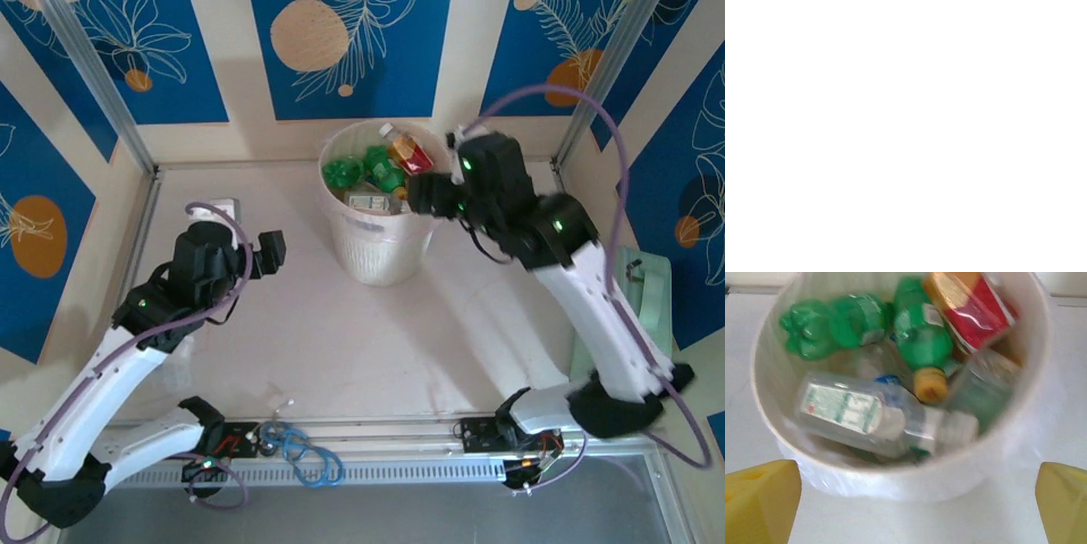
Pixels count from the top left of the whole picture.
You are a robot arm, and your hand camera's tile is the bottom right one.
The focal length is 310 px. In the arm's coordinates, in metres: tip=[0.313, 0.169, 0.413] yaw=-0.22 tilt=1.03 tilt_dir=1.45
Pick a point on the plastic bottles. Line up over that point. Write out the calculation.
Plastic bottles: pixel (920, 331)
Spot straight below the gripper: (962, 538)
Error right in the image: about -0.022 m
Error up in the image: about 0.170 m
Image right, in the arm's axes = (cos(yaw), sin(yaw)) = (cos(-0.22), sin(-0.22)) = (0.976, -0.218)
Image up, in the arm's axes = (-sin(yaw), cos(yaw)) = (0.218, 0.976)
Move = error right * image right + error up * image up = -0.022 * (0.976, -0.218) + 0.170 * (0.218, 0.976) = (0.016, 0.171) m
Target = tip + move = (0.313, 0.169) + (0.016, 0.171) = (0.329, 0.340) m
Length of the move = sqrt(0.016^2 + 0.171^2) = 0.172 m
Already lined up (within 0.02 m)? 0.172 >= 0.02, so no
